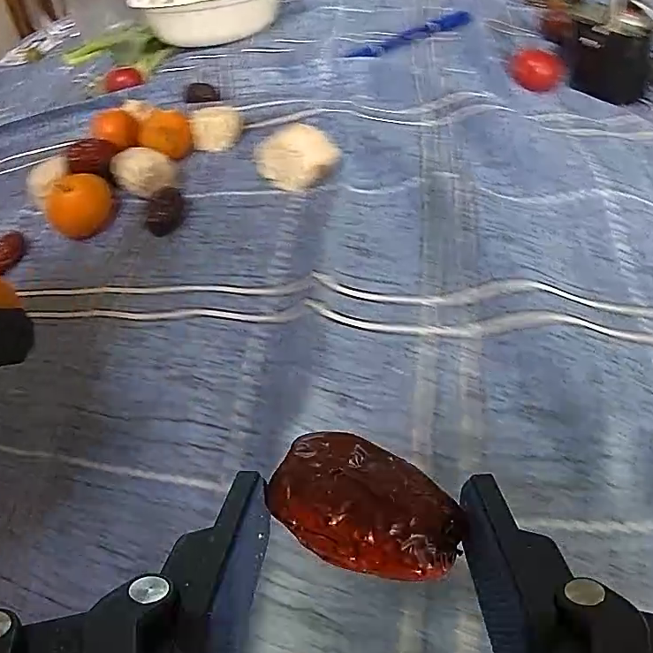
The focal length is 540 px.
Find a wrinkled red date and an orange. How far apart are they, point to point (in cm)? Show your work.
Wrinkled red date: pixel (366, 510), depth: about 10.5 cm
Orange: pixel (81, 199), depth: about 25.0 cm
Difference in the image plane: about 18.3 cm
Depth difference = 25.0 - 10.5 = 14.5 cm
Distance = sqrt(difference in the image plane^2 + depth difference^2) = sqrt(18.3^2 + 14.5^2) = 23.3 cm
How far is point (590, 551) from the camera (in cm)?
13.8
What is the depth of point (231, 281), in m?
0.227
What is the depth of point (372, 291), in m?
0.213
